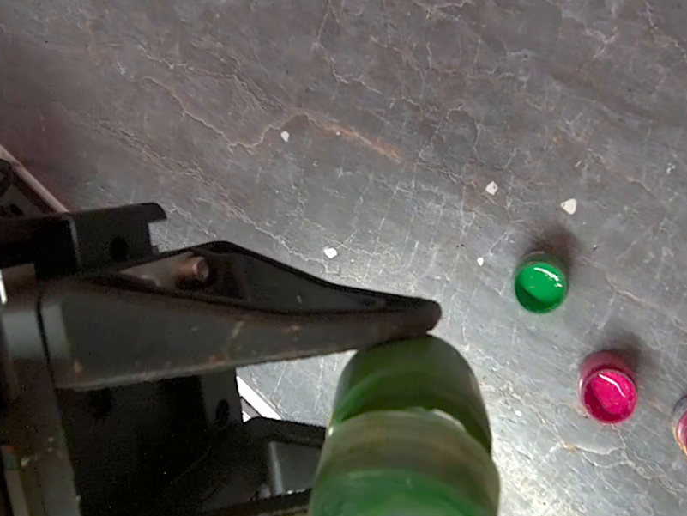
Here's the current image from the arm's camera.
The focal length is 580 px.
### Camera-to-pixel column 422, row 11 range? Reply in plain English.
The camera is 35.8 centimetres from pixel column 422, row 11.

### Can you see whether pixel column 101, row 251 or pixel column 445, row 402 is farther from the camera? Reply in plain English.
Farther: pixel column 101, row 251

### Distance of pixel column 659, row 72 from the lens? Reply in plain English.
Maybe 31.3 centimetres.

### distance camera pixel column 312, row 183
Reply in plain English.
Around 39.6 centimetres.

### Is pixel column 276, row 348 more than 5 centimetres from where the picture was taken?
Yes.

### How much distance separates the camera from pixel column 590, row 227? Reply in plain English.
Its depth is about 33.6 centimetres.

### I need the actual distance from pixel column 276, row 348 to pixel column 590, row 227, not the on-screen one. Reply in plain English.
That's roughly 27.0 centimetres.

